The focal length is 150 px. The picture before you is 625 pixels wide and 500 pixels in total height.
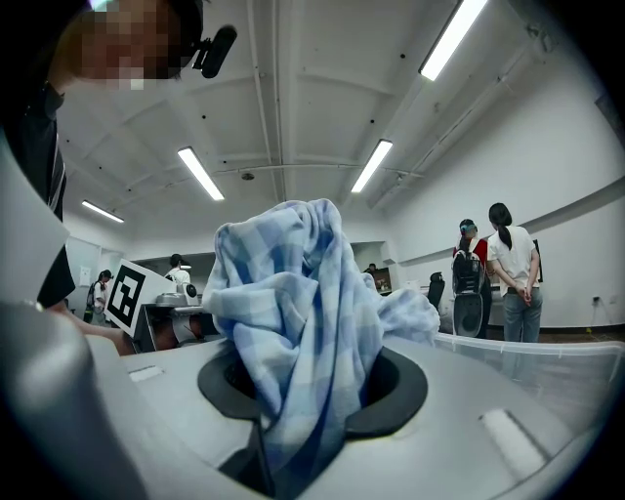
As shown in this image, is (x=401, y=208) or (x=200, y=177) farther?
(x=401, y=208)

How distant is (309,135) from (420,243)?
2.92 m

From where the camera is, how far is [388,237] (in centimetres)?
363.1

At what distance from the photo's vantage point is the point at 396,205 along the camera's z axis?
3.23 meters

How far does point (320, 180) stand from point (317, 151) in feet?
2.59

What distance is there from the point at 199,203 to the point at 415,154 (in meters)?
4.79

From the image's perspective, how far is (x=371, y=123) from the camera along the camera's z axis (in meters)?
1.69

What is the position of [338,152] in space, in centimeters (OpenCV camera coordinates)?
(45.2, -175.8, 229.0)

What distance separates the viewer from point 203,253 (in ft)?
9.57

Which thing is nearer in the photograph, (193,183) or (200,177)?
(200,177)

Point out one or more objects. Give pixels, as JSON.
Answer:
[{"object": "cloth", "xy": [293, 293]}]

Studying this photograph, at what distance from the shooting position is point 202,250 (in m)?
2.90

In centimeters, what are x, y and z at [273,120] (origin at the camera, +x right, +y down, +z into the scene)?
(-54.4, -185.7, 163.0)

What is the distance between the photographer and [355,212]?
144.45 inches

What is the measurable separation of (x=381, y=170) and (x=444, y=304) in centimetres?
273.3

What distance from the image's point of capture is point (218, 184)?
268.7 centimetres

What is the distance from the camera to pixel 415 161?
2.03m

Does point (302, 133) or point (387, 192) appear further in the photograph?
point (387, 192)
